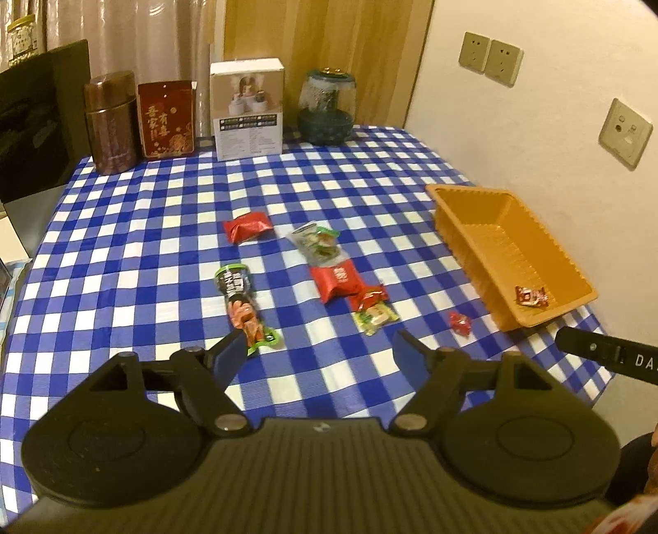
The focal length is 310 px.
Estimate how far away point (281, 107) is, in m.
0.53
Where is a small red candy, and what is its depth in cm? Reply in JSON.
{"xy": [460, 323], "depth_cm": 33.4}
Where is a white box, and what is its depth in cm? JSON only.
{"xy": [247, 88], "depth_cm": 47.8}
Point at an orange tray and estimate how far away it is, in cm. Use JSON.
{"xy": [503, 249], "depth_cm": 46.6}
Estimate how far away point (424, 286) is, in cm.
38.8
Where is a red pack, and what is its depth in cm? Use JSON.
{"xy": [247, 225], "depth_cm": 40.7}
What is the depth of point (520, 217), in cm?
47.0
